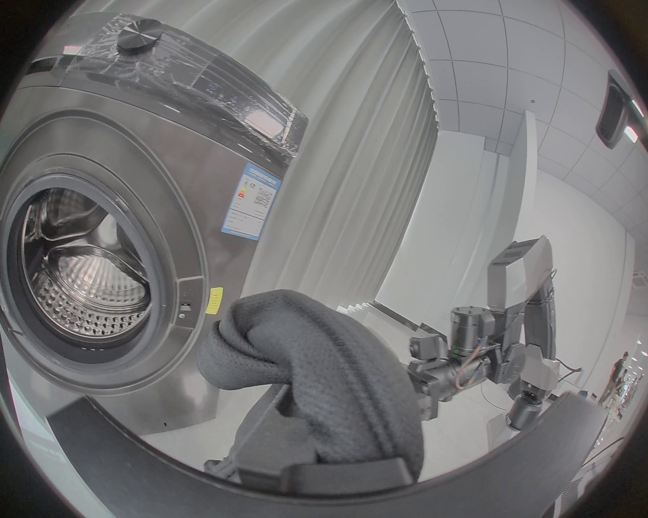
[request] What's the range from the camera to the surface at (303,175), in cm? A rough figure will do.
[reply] Estimated at 82 cm.
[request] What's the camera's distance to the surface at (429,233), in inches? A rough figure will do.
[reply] Approximately 83 in.
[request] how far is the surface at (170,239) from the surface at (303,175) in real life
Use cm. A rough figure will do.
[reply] About 75 cm.
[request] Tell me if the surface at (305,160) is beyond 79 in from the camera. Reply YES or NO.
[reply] NO
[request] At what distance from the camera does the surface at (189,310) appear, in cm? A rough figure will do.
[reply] The camera is 24 cm from the surface at (189,310).
